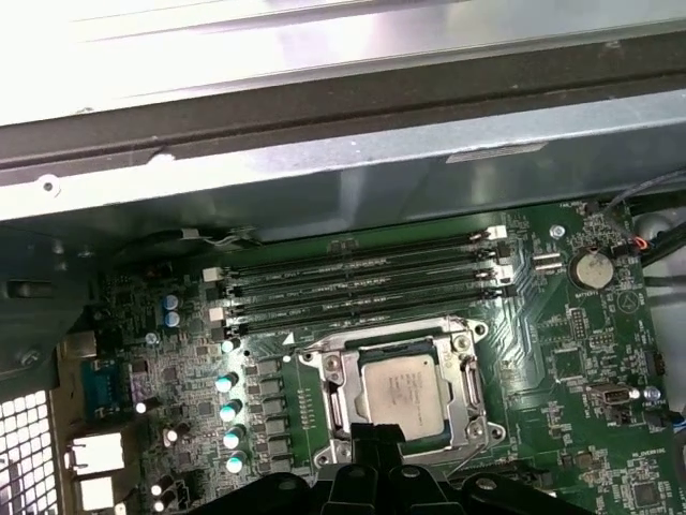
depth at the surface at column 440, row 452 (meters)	0.222
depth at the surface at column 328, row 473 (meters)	0.112
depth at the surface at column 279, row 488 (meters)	0.101
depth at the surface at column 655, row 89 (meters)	0.086
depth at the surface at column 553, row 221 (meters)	0.236
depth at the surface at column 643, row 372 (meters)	0.230
